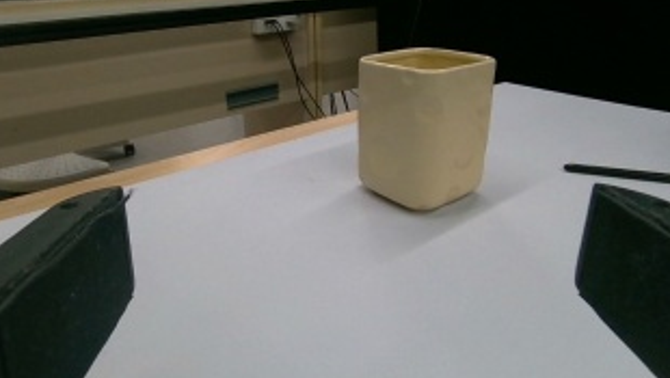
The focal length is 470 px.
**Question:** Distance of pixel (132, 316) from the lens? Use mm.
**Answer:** 259

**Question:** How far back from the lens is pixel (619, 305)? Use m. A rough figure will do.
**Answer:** 0.09

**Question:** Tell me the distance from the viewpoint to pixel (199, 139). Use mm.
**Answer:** 2085

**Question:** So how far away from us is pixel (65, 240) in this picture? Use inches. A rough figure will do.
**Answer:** 3

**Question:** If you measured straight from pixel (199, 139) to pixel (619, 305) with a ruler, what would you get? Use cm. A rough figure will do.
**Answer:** 212

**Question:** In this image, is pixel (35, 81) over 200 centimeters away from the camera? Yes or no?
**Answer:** No

